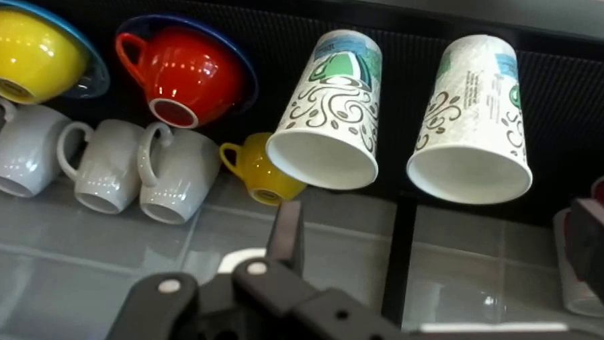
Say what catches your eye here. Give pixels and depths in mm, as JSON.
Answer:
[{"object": "yellow cup", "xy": [33, 54], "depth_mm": 465}, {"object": "red cup", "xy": [197, 78], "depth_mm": 439}]

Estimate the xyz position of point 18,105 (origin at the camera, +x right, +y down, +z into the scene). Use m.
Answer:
(-0.351, -0.081, 0.646)

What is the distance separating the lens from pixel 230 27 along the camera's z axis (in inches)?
17.43

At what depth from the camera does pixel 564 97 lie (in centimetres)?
41.1

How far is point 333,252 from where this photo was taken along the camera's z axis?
64.1 centimetres

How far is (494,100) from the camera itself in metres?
0.337

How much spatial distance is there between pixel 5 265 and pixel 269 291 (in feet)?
2.190

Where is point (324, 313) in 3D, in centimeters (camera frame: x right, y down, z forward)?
(0.4, 2.7, 9.2)

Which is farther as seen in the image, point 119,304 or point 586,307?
point 119,304

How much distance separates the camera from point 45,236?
2.210ft

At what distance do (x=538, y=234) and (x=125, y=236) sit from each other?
0.544 m

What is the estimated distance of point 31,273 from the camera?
653 millimetres

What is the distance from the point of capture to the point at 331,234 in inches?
25.66

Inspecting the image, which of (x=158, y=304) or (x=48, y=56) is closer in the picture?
(x=158, y=304)

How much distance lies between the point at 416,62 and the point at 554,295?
0.379 metres

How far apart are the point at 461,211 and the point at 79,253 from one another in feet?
1.647

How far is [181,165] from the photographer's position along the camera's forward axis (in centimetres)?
62.1

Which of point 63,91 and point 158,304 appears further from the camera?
point 63,91
